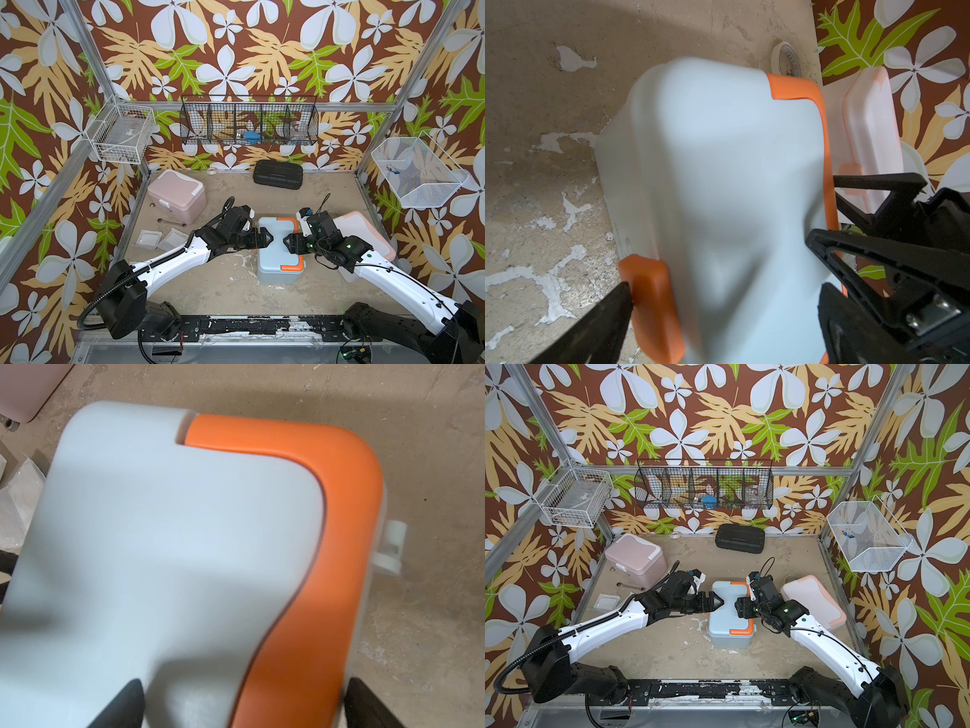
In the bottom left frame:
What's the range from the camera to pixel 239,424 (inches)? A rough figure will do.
approx. 4 in

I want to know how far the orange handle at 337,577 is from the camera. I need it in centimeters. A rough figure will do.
approx. 9 cm

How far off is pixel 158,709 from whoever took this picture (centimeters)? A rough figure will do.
approx. 10 cm

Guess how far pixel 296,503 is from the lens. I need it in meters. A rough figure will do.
approx. 0.10 m

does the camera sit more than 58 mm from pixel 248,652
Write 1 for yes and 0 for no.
1

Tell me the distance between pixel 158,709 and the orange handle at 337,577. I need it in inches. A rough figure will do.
approx. 3 in

